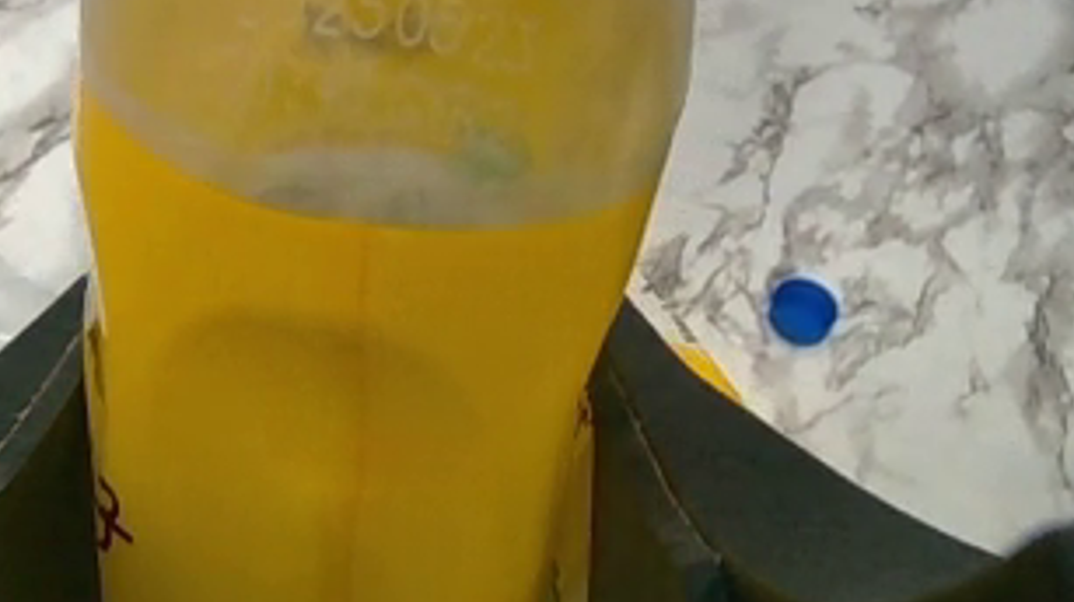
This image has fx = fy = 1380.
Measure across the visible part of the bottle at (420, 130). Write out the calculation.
Actual size ≈ 3.9 cm
Edges: (78, 101), (663, 151)
Size in the image = √((663 − 78)² + (151 − 101)²) = 587 px
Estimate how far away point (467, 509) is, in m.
0.093
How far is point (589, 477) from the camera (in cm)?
10.1
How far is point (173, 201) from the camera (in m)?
0.085
